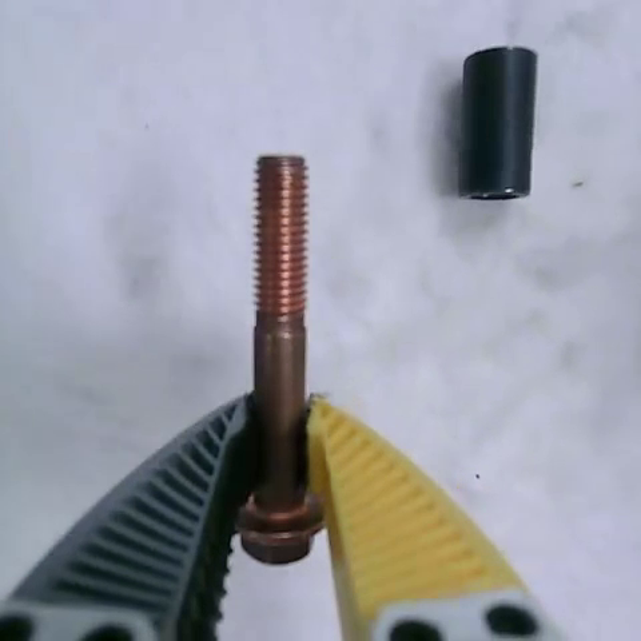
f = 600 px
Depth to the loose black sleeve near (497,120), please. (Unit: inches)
6 in
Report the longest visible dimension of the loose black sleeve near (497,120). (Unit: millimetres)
36 mm
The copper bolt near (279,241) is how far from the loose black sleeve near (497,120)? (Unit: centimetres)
7 cm
